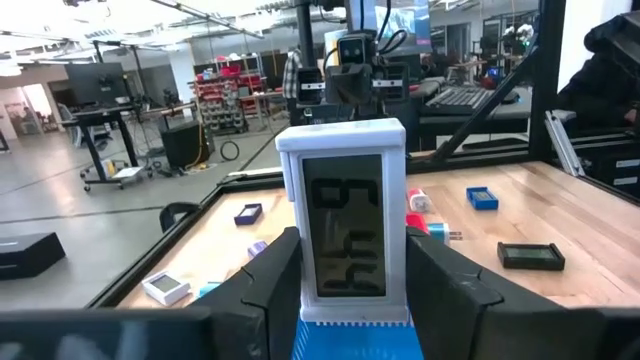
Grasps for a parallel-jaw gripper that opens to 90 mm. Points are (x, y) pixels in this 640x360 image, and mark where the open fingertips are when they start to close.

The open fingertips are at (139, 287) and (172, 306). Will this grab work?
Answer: Yes

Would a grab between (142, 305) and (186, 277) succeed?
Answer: Yes

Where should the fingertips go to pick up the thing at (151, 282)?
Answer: [[144, 303], [184, 278]]

